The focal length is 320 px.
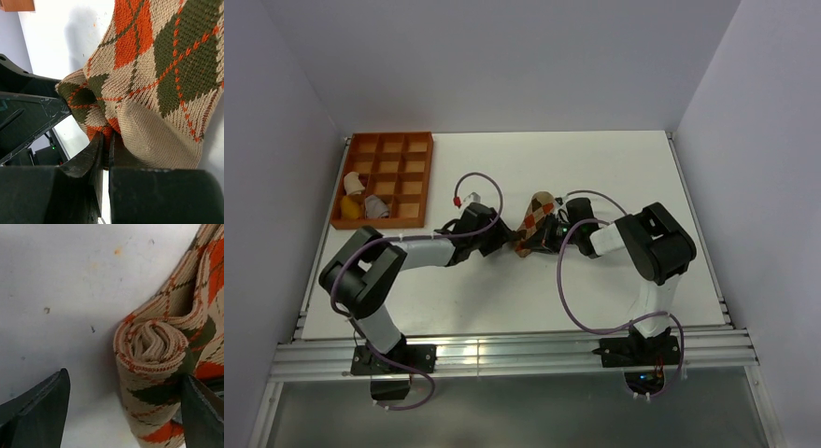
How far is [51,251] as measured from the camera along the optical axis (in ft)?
0.440

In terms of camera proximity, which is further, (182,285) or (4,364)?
(182,285)

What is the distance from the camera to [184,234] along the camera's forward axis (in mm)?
172

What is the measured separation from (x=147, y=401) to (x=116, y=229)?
83 mm

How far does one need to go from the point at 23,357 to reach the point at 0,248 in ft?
0.150

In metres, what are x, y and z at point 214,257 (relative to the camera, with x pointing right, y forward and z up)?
(0.058, 0.177, 0.044)

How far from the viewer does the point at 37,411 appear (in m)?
0.106

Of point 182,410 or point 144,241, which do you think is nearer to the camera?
point 182,410

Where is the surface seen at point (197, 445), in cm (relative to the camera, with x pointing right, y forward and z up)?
(2.9, 10.5, -3.7)

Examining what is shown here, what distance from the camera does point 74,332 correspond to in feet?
0.496

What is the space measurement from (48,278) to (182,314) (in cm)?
7.9

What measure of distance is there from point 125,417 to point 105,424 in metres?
0.014

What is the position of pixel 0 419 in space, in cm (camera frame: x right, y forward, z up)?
(-3.1, 9.1, -2.3)

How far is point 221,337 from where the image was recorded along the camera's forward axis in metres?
0.185

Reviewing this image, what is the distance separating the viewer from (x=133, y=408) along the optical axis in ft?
0.531

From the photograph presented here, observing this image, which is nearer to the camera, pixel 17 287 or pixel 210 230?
pixel 17 287

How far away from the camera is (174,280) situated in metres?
0.172

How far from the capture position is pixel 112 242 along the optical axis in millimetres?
149

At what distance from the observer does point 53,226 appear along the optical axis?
0.131 meters

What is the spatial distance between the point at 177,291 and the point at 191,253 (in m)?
0.022
